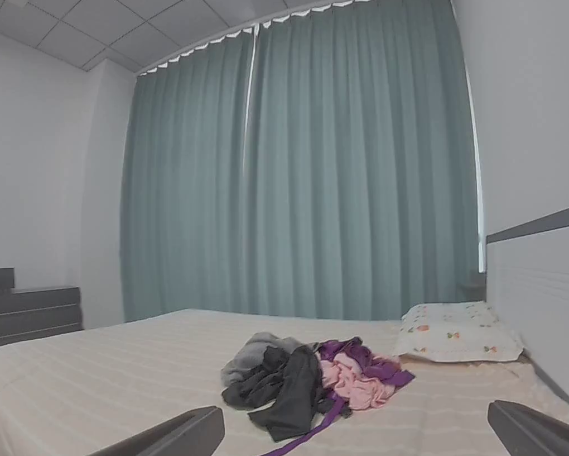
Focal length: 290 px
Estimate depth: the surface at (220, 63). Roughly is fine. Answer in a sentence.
It's 2.6 m away.
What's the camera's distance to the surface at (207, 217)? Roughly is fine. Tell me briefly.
Around 2.5 m.
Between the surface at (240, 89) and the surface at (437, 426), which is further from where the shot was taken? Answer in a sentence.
The farther one is the surface at (240, 89).
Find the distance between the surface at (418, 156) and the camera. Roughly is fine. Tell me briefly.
Maybe 1.8 m.
